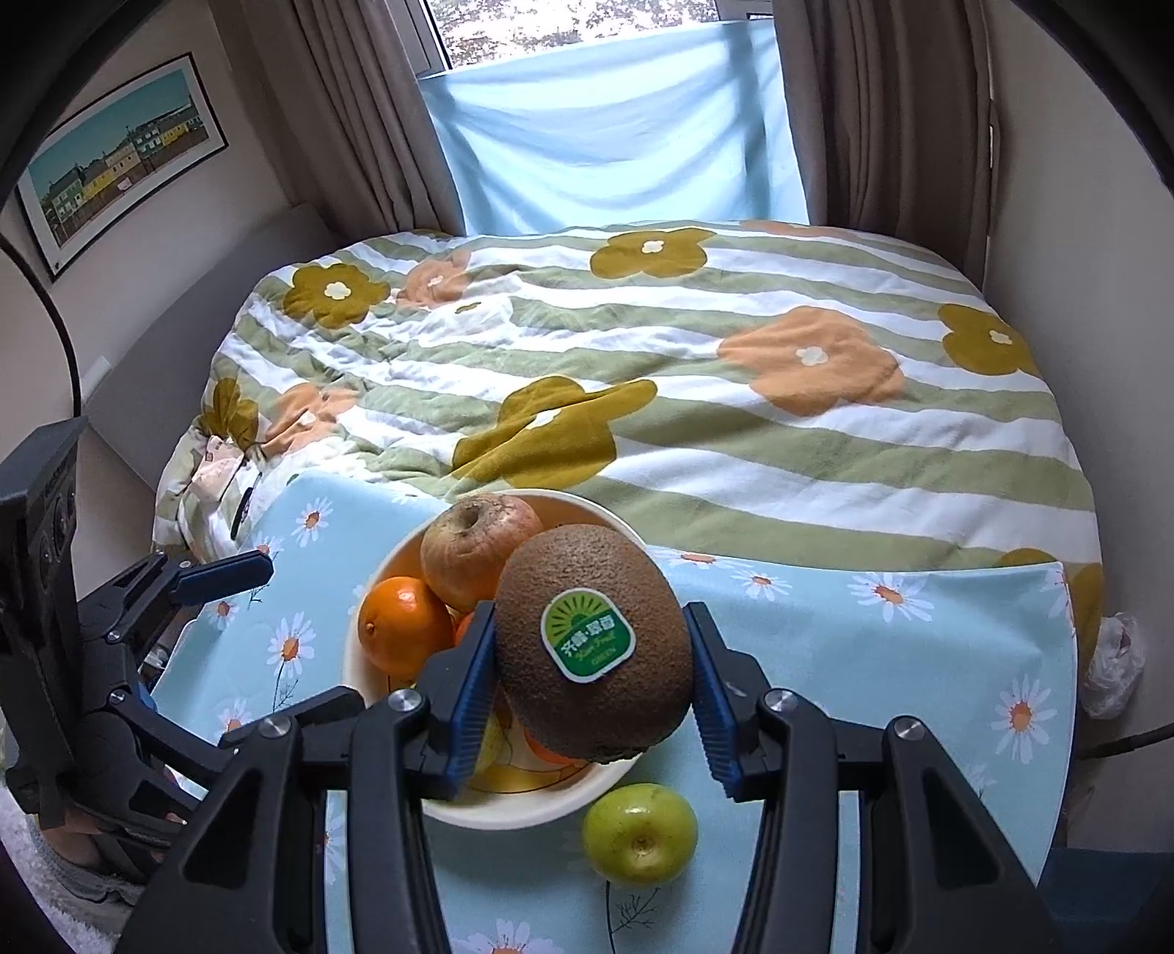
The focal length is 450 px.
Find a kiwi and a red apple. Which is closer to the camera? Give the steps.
Kiwi: pixel (588, 704), depth ~ 8.9 cm
Red apple: pixel (467, 548), depth ~ 22.0 cm
Depths: 8.9 < 22.0
Closer to the camera: kiwi
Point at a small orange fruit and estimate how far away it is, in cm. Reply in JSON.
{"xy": [405, 624], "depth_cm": 22.2}
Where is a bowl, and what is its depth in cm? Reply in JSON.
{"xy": [523, 789], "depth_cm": 19.8}
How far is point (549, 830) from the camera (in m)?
0.189
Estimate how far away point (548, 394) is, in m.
0.671
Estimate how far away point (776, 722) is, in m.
0.071
